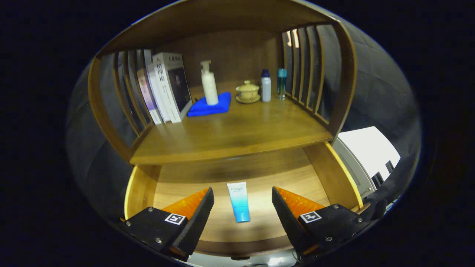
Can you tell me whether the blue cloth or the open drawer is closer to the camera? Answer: the open drawer
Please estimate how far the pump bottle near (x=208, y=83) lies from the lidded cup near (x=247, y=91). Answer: 0.131 m
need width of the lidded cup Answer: 0.073 m
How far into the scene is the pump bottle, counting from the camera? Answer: 0.345 m
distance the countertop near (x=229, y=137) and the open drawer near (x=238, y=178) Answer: 0.132 m
